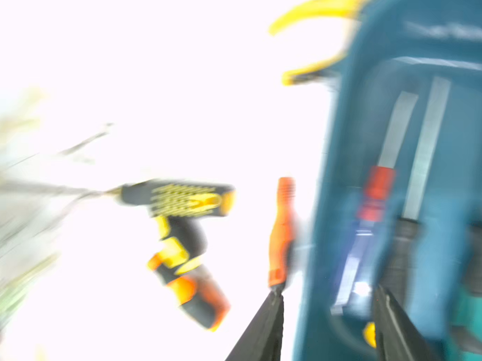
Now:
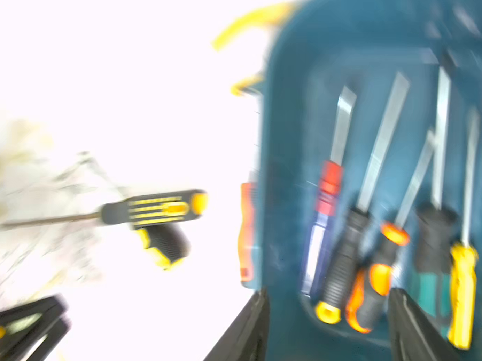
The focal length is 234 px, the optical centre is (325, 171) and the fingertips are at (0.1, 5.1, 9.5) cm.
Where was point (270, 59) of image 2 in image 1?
[353, 42]
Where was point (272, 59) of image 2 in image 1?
[356, 43]
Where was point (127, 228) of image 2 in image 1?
[146, 212]
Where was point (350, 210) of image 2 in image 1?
[396, 220]
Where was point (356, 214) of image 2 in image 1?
[405, 225]
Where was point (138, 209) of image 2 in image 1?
[163, 193]
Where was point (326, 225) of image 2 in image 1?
[370, 233]
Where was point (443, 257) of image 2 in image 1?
out of view
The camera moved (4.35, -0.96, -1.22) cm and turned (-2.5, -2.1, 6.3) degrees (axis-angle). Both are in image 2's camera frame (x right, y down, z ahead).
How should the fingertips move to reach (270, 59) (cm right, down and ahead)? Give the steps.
Same point in image 1: (353, 42)
Lens distortion: small
Corrected for the turn = (353, 42) rotated by (2.5, 2.1, -6.3) degrees = (347, 25)
Parallax in x = 347 - 270 = 77 px
Pixels from centre = 347 - 325 = 22 px
Depth = (focal length * move right - pixels from centre * move ahead) / parallax = (234 * 4.35 - 22 * (-1.22)) / 77 = (1017.9 - (-26.84)) / 77 = 1044.74 / 77 = 13.6 cm
Right of the camera: about -3.2 cm
Down from the camera: about -6.1 cm
From the fingertips = (right, down, depth) - fingertips = (-3.2, -6.1, 13.6) - (0.1, 5.1, 9.5) = (-3.3, -11.2, 4.1) cm
Between the fingers? no
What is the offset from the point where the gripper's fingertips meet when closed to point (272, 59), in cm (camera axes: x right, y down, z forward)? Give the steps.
Same point in image 1: (356, 43)
Lens distortion: small
Corrected for the turn = (356, 43) rotated by (2.5, 2.1, -6.3) degrees = (350, 26)
Parallax in x = 350 - 272 = 78 px
Pixels from centre = 350 - 325 = 25 px
Depth = (focal length * move right - pixels from centre * move ahead) / parallax = (234 * 4.35 - 25 * (-1.22)) / 78 = (1017.9 - (-30.5)) / 78 = 1048.4 / 78 = 13.4 cm
Right of the camera: about -3.1 cm
Down from the camera: about -6.0 cm
From the fingertips = (right, down, depth) - fingertips = (-3.1, -6.0, 13.4) - (0.1, 5.1, 9.5) = (-3.2, -11.1, 3.9) cm
Between the fingers? no
